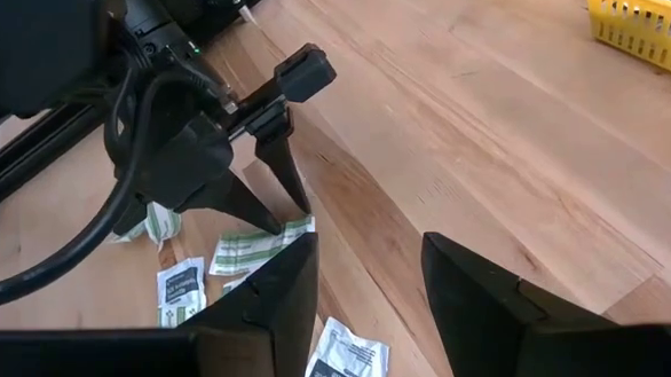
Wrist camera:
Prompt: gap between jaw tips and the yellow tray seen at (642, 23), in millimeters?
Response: 235mm

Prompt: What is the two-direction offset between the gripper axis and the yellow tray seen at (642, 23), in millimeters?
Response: 172mm right / 67mm up

